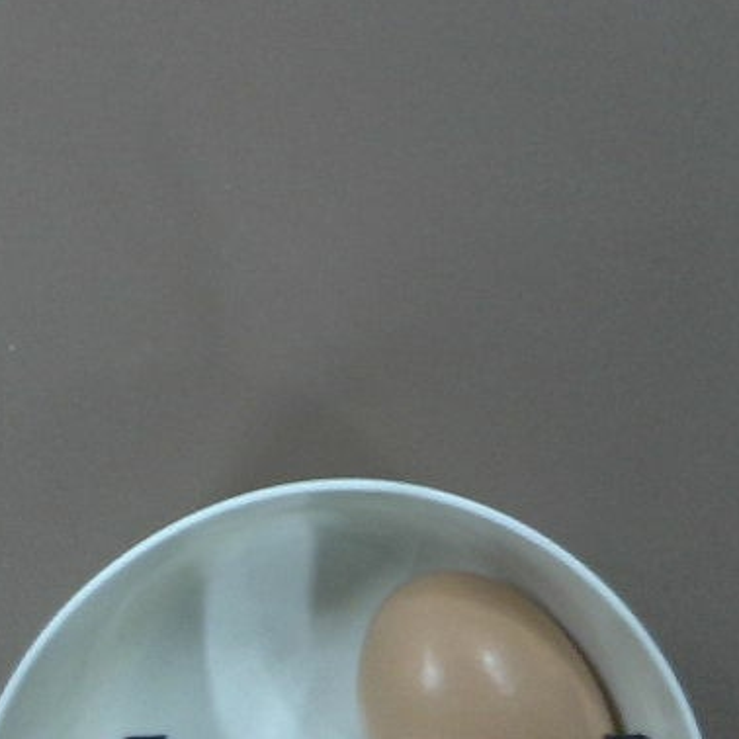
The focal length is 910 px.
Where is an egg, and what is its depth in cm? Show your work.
Position in the image: (464, 659)
Opposite edges: (362, 654), (579, 654)
Size in the image = 579 - 362 = 217 px
Real size ~ 3.9 cm
Depth = focal length * real size / size in the image = 910 * 3.9 / 217 = 16.4 cm
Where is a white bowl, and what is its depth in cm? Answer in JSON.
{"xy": [221, 632], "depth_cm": 18.4}
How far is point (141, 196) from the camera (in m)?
0.20
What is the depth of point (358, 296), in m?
0.20
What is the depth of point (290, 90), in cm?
20.7
